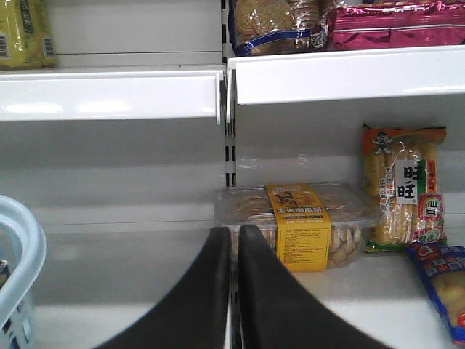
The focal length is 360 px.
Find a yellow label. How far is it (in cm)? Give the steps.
Pixel: (302, 218)
Endpoints: (277, 230), (330, 222)
Size in pixels = √((330 - 277)² + (230 - 222)²) = 54 px
True size ≈ 7.2 cm
Distance from the camera = focal length × true size / size in pixels = 360 × 7.2 / 54 = 48.0 cm
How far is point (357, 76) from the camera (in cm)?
24.0
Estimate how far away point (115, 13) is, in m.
0.56
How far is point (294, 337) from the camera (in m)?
0.06
